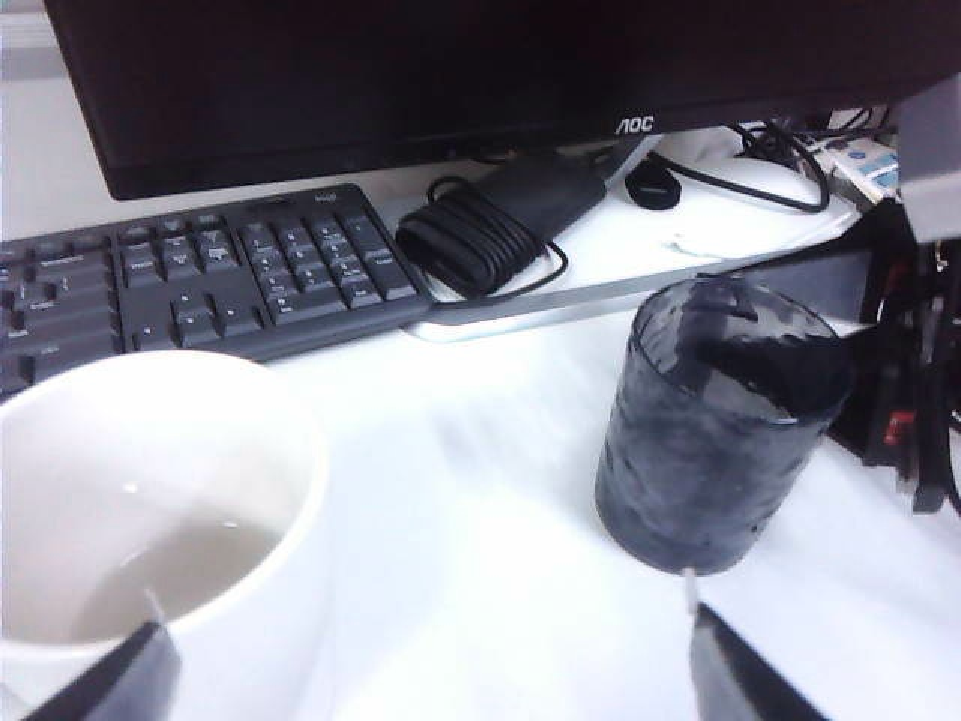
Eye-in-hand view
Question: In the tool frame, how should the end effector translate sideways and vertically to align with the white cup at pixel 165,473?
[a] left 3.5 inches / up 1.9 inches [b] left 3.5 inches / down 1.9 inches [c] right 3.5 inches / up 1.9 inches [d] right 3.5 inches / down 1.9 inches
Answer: [b]

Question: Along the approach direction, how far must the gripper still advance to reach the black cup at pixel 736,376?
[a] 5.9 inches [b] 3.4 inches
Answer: [a]

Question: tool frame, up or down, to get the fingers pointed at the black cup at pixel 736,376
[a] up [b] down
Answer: [b]

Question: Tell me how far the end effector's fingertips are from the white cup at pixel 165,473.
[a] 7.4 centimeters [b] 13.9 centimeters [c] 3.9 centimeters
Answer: [b]

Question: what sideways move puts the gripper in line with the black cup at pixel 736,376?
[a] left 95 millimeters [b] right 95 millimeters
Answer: [b]

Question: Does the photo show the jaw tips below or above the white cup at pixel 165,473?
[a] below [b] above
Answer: [a]

